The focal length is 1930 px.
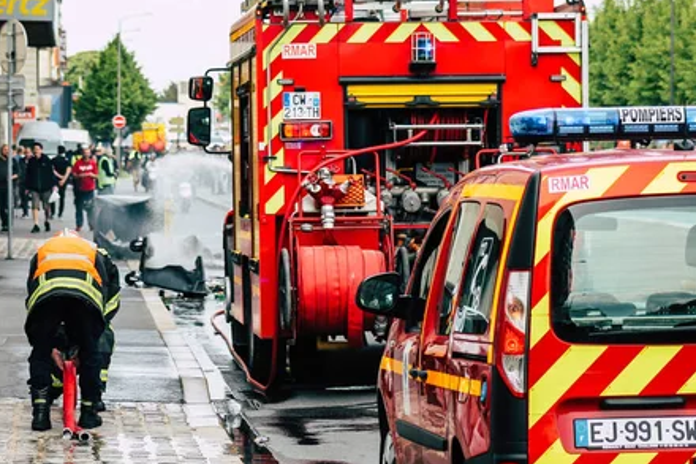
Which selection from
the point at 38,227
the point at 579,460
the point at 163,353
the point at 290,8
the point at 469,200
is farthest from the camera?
the point at 38,227

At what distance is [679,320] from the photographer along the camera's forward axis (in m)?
6.21

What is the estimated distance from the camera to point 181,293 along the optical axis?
23.8m

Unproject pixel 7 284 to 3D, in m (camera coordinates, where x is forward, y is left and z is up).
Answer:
(24.66, 4.36, -0.67)

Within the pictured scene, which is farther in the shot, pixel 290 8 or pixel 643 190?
pixel 290 8

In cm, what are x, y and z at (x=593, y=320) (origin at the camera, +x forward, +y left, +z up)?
(618, -79, -28)

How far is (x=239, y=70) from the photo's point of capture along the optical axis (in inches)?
606

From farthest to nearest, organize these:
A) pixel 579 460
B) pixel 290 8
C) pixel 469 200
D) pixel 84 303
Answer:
pixel 290 8 → pixel 84 303 → pixel 469 200 → pixel 579 460

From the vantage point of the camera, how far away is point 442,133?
14482 mm

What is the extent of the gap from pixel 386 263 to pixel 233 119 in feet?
9.75

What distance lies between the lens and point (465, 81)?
47.0 ft

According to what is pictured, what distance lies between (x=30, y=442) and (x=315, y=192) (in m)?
3.21

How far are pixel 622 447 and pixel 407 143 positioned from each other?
7.95 m

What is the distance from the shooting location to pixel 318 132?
14068 millimetres

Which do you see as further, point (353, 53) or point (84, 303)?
point (353, 53)

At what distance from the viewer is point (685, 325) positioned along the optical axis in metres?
6.20

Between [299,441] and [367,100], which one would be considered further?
[367,100]

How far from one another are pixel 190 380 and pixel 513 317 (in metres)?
8.79

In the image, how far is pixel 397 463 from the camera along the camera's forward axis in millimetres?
8035

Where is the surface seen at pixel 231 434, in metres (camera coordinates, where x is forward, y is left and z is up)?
(12.20, 0.73, -1.28)

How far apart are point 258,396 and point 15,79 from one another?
14561mm

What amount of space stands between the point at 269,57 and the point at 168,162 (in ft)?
76.5

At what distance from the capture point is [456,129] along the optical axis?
14.4 m
